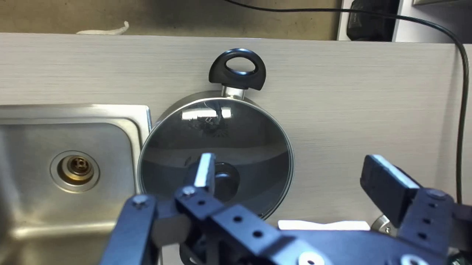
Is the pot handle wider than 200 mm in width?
no

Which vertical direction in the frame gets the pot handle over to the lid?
down

